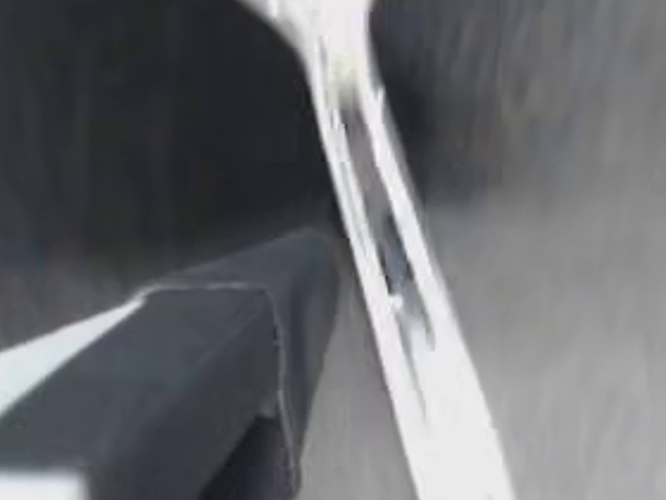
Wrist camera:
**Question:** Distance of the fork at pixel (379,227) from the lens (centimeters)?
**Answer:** Approximately 21.7 centimeters.

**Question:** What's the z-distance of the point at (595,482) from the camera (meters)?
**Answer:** Approximately 0.227 meters.

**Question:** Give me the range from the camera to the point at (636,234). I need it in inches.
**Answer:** Approximately 8.6 inches.

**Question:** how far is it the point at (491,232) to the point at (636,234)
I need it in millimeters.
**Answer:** Approximately 21 millimeters.

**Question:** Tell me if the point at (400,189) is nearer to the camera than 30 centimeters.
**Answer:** Yep.

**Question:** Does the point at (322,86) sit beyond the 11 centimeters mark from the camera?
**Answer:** Yep.

